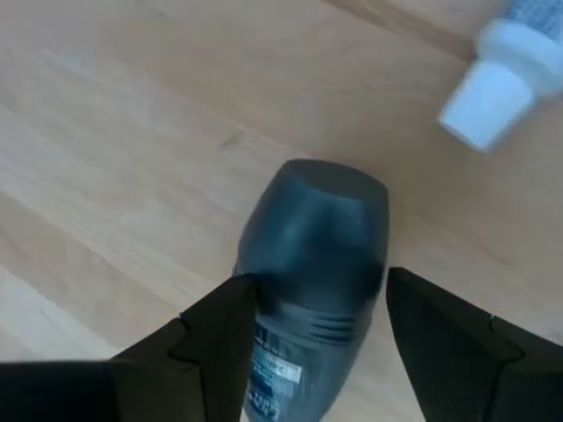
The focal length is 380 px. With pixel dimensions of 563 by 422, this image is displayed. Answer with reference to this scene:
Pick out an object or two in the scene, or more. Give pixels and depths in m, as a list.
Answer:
- bottle (310, 253): 0.099 m

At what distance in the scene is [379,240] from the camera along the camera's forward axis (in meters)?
0.103

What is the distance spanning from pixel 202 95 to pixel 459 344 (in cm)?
11.7

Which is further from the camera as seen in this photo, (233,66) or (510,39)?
(233,66)

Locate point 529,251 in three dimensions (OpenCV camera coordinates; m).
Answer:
(0.076, 0.012, 0.115)

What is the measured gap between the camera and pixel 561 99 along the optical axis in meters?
0.102

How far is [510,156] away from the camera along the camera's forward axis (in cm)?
11.0

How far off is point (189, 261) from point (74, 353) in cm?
10.8

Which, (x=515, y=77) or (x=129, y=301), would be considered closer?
(x=515, y=77)

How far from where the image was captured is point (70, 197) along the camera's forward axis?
0.181m

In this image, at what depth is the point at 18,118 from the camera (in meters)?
0.180

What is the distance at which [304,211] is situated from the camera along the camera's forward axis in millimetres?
99

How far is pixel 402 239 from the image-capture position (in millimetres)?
128

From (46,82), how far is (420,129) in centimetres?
15.9

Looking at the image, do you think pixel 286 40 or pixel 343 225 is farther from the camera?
pixel 286 40

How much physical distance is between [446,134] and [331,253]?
53 millimetres

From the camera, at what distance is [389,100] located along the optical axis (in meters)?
0.118

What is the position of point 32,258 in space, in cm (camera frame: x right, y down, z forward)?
(-13.5, 2.6, 20.4)
